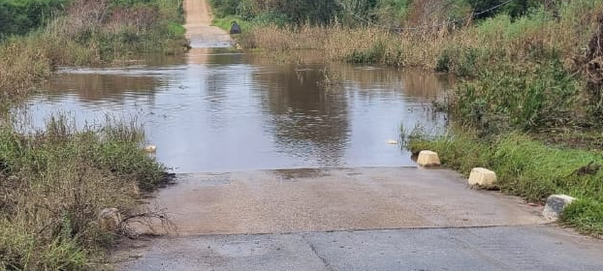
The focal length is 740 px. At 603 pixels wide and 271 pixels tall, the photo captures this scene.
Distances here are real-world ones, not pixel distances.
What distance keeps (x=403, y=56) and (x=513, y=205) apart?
55.9 feet

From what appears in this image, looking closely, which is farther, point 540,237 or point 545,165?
point 545,165

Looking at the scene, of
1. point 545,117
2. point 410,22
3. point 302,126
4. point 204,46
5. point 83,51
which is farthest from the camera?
point 204,46

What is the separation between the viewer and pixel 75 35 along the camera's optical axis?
2834 centimetres

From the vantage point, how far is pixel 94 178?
20.3ft

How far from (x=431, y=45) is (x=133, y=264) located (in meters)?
18.8

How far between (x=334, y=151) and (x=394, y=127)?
2358 mm

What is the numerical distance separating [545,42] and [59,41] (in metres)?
16.5

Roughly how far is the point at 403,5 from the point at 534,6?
44.2 feet

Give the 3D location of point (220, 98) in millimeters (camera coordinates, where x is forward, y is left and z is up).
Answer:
(16299, 1811, 828)

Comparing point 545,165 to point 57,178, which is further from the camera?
point 545,165

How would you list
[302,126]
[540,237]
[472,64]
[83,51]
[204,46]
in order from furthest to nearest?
1. [204,46]
2. [83,51]
3. [472,64]
4. [302,126]
5. [540,237]

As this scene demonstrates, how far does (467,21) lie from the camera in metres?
23.7

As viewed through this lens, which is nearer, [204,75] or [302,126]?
[302,126]

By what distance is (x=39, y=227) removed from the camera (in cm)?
455

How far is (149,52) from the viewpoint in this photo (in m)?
31.4

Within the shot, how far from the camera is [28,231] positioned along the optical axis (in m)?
4.47

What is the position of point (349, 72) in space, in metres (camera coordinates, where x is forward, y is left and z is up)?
(22.37, -1.39, 1.90)

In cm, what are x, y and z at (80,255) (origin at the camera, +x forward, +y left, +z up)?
(455, 139, -76)

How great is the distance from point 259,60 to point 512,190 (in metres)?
20.0

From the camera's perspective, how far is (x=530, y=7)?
27.5m

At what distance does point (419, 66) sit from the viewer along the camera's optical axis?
2309cm

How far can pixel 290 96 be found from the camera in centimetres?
1670
